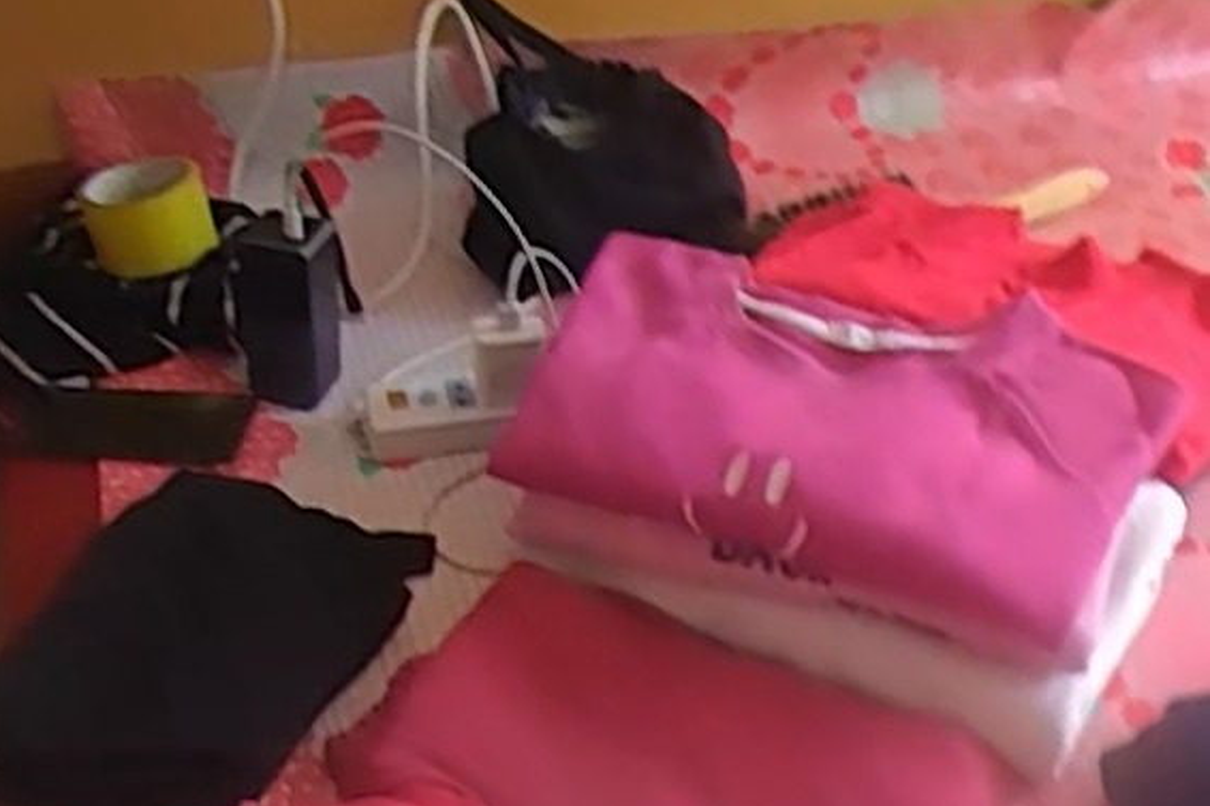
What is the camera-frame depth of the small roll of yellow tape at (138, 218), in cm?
104.4
